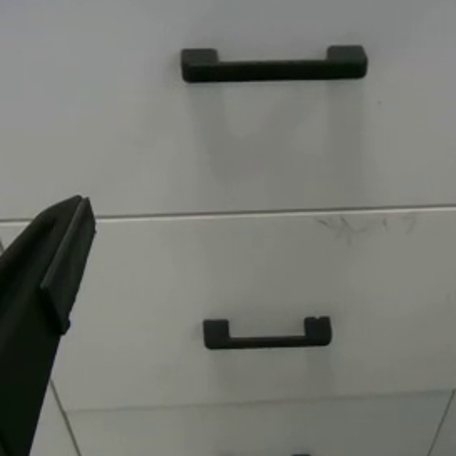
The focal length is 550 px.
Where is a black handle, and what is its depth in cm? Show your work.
Pixel: (274, 64)
Opposite edges: (181, 66), (366, 62)
Size in pixels = sqrt((366 - 181)^2 + (66 - 62)^2) = 185 px
Actual size: about 10.2 cm
Distance from the camera = focal length * actual size / size in pixels = 550 * 10.2 / 185 = 30.3 cm
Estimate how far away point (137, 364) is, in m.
0.476
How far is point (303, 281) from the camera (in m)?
0.431
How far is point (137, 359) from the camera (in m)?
0.471
